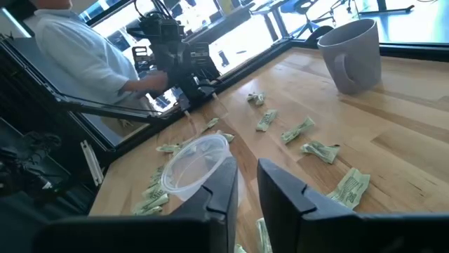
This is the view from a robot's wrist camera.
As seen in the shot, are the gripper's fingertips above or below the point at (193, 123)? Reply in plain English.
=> In the shot, the gripper's fingertips are below the point at (193, 123).
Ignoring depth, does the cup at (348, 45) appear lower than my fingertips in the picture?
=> No.
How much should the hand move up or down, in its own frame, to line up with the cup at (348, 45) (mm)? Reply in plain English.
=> Move 51 millimetres up.
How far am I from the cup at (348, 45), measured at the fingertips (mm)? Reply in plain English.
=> Roughly 317 millimetres.
